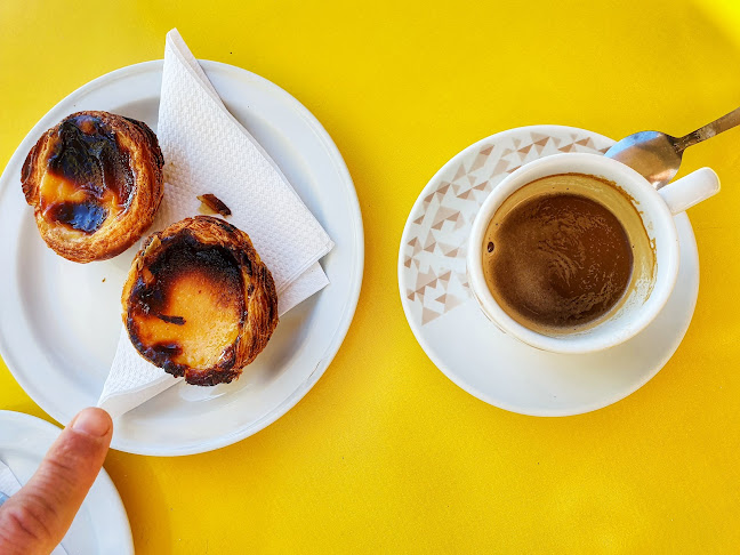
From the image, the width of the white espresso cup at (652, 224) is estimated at 7 centimeters.
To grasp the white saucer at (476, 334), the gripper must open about 11 centimeters.
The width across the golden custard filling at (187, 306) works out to 5 centimeters.
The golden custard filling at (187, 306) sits 37 centimeters from the camera.
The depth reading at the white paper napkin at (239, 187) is 38 centimeters.
